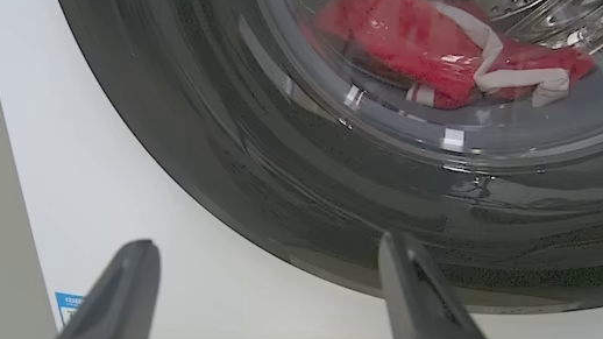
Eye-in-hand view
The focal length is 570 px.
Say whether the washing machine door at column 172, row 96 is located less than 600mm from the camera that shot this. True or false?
true
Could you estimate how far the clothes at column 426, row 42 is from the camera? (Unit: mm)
about 388mm
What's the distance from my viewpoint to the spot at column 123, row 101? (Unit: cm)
about 30.2cm
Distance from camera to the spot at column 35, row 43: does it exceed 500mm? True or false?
false
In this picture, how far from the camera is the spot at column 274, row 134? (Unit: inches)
about 12.5in
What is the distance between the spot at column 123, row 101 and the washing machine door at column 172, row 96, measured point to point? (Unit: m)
about 0.027m
